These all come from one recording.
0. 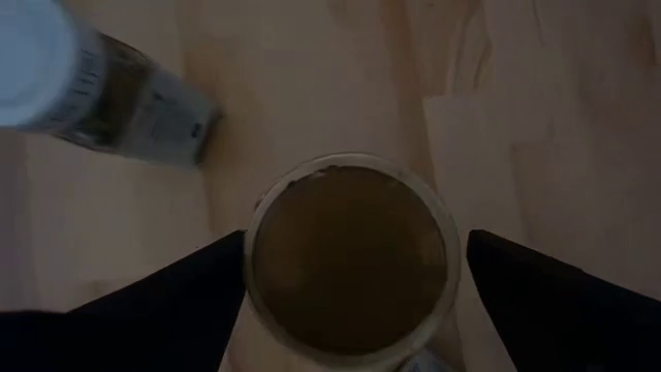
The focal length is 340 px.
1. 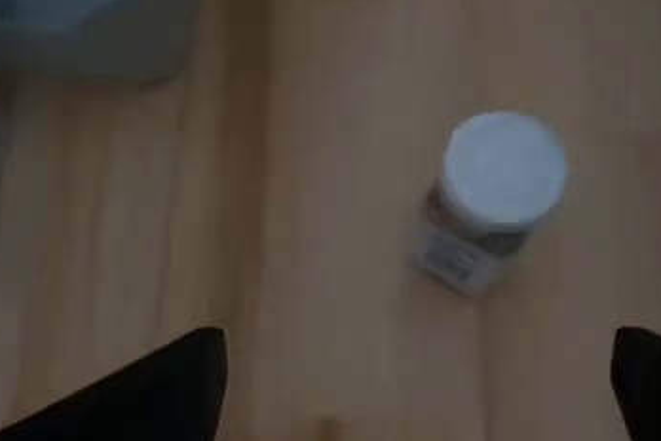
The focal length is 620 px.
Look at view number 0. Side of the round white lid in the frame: left.
